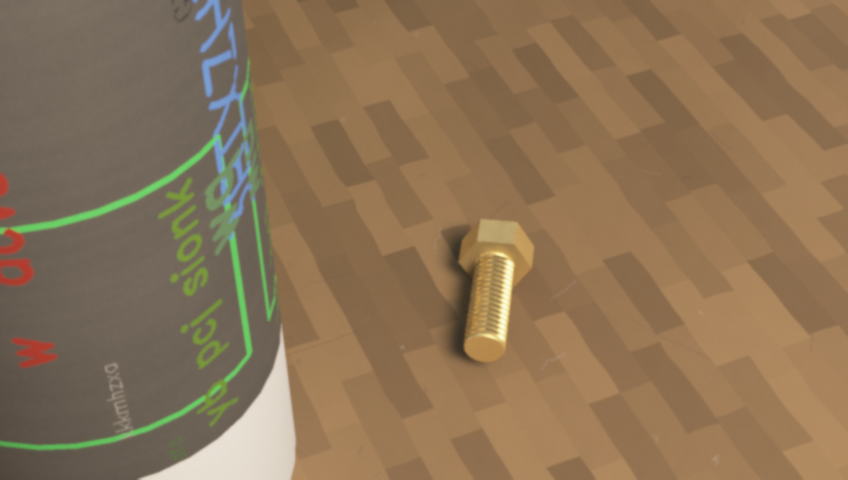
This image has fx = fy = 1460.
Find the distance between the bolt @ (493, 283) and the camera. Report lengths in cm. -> 34.8 cm
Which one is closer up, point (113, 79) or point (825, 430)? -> point (113, 79)
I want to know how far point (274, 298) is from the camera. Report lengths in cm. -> 28.9 cm
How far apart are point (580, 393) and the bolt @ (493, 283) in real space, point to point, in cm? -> 3.3 cm
